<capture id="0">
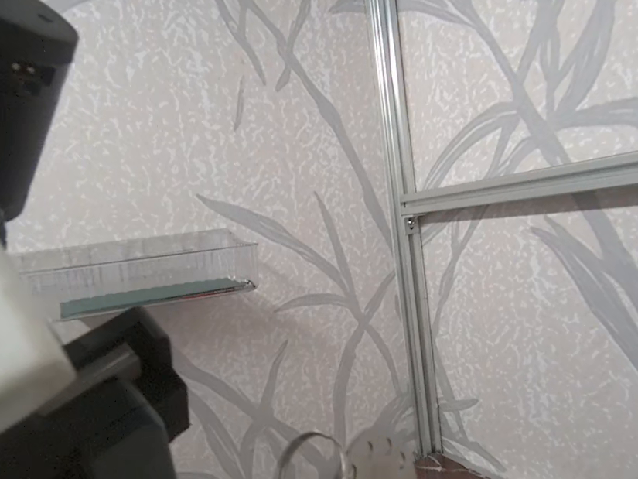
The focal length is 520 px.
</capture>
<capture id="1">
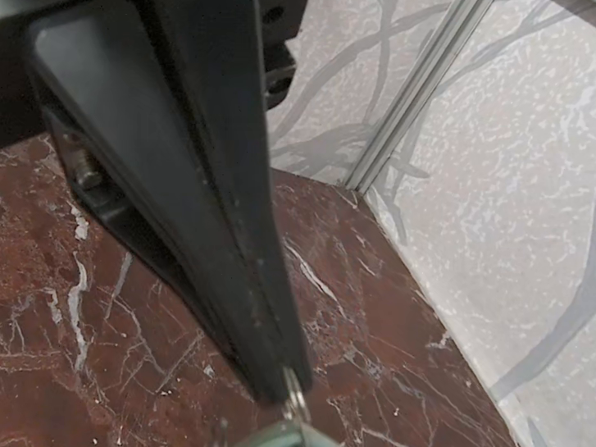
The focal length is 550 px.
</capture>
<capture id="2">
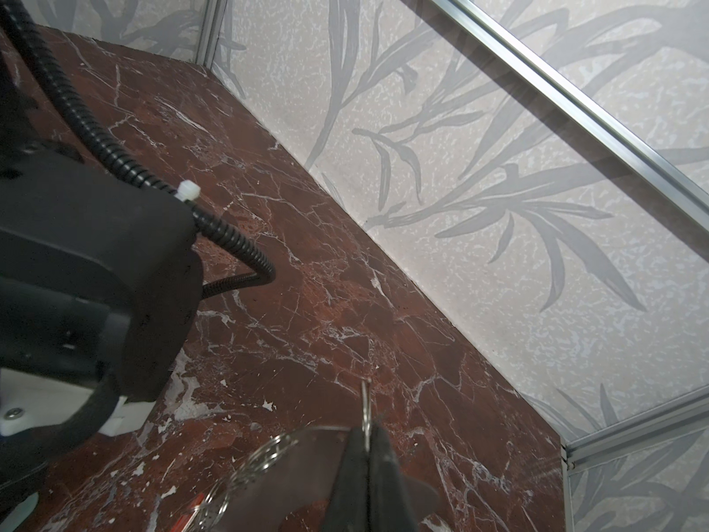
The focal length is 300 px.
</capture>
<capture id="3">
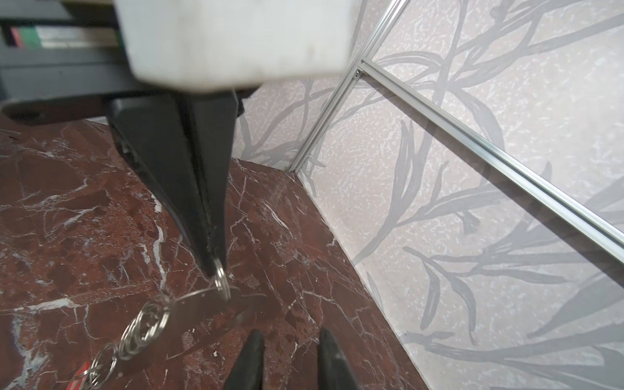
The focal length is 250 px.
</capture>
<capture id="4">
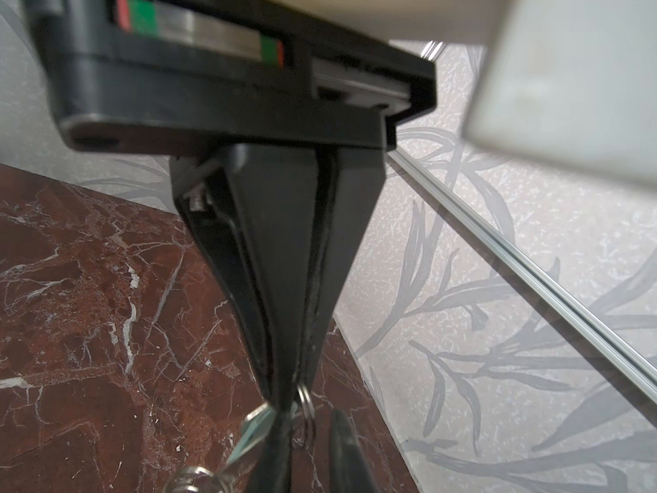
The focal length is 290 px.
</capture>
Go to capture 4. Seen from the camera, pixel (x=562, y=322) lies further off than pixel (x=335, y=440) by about 41.5 cm.
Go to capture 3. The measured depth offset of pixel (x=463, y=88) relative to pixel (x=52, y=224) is 28.5 cm.
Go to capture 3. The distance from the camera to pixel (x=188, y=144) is 10.0 cm.
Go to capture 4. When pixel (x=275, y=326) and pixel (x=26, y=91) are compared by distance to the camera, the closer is pixel (x=275, y=326).
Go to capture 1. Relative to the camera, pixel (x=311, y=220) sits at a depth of 77.6 cm.
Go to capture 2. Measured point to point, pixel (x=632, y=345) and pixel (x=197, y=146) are 82.0 cm apart.
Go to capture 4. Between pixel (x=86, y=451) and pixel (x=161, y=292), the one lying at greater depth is pixel (x=161, y=292).
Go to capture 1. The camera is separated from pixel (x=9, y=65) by 9.9 cm.
